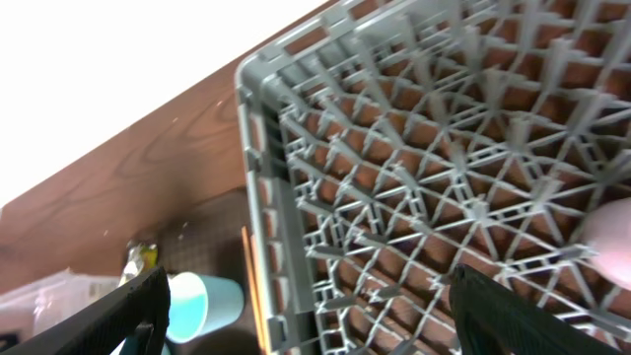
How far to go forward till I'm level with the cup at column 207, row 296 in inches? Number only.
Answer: 8.2
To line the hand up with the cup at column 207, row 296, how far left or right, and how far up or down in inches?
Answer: 4.9 left; 8.3 down
